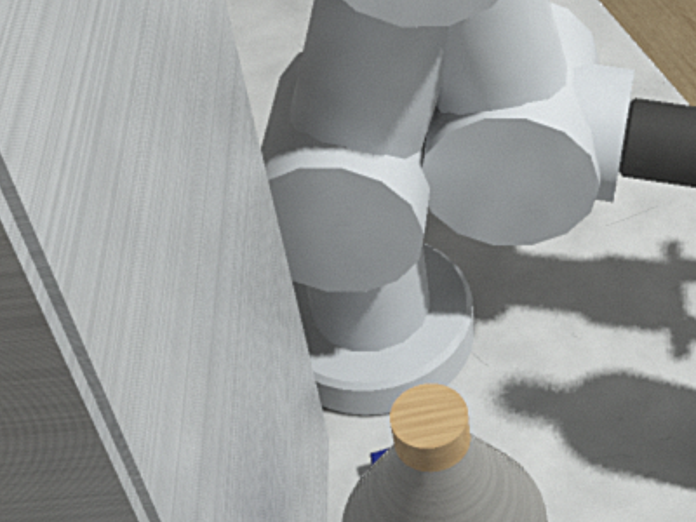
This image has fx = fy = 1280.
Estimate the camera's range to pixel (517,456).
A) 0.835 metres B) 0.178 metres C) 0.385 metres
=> A
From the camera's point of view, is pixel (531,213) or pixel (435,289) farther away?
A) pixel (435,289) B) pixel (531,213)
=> A
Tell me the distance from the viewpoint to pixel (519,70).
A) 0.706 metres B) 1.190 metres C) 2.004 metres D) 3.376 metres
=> A
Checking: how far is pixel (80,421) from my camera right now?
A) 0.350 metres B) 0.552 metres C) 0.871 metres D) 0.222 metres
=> A
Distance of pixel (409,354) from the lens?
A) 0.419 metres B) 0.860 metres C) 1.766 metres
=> B
